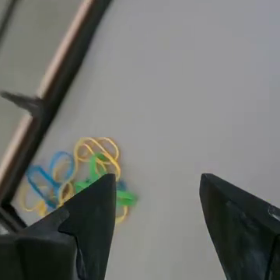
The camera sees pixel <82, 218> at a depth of 6.7 centimeters.
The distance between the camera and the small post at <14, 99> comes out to 33.3 centimeters.
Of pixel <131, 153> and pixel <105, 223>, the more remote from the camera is pixel <131, 153>.
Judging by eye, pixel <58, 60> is 32.6 centimeters from the camera.
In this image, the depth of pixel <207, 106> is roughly 26.9 centimeters.
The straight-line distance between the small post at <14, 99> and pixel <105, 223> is 30.6 centimeters.
